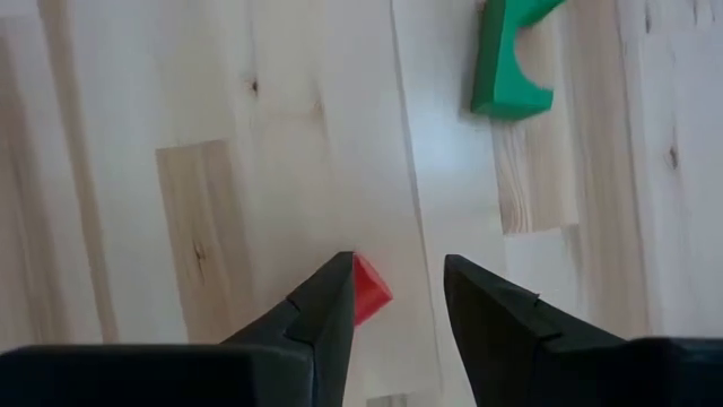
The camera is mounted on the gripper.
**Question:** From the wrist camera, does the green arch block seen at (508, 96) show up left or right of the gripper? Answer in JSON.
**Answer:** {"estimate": "right"}

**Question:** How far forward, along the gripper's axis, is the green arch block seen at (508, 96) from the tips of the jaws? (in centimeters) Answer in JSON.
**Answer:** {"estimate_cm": 7.8}

